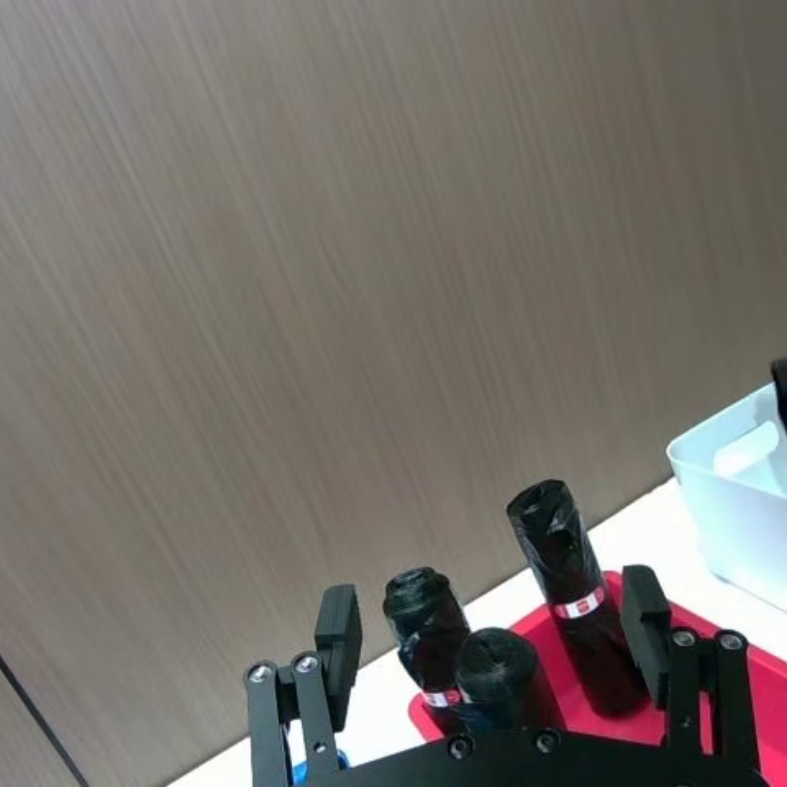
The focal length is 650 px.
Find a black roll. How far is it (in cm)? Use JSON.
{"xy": [543, 512], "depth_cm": 40.1}
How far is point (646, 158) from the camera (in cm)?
64.3
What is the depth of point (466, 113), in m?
0.56
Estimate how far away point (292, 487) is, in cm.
52.8
